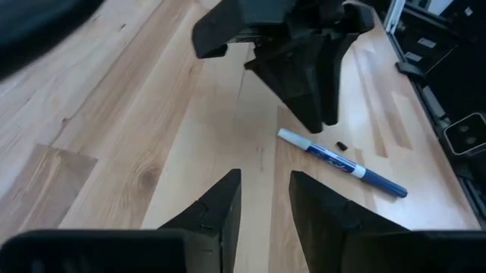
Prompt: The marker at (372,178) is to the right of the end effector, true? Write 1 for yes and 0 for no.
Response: 1

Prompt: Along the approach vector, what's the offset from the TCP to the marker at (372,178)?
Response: 11.0 centimeters

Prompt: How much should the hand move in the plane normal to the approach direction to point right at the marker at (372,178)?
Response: right 11.1 centimeters / down 6.0 centimeters

